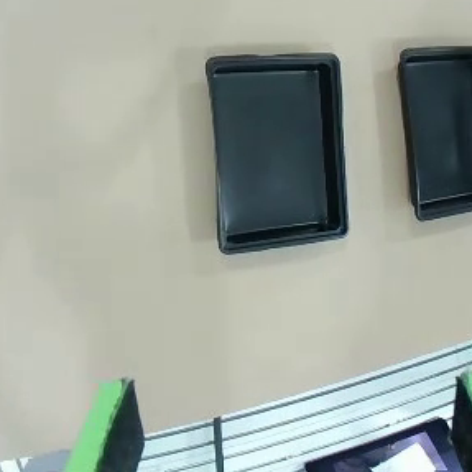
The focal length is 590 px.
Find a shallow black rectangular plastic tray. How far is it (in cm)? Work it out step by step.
Position in the image: (275, 104)
Edges: (271, 56), (285, 243)
Apparent size = sqrt((285 - 271)^2 + (243 - 56)^2) = 188 px
Real size: about 18.8 cm
Distance = focal length * real size / apparent size = 590 * 18.8 / 188 = 59.0 cm
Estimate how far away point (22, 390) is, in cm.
54.4
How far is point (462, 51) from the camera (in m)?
0.644
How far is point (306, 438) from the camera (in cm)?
82.5
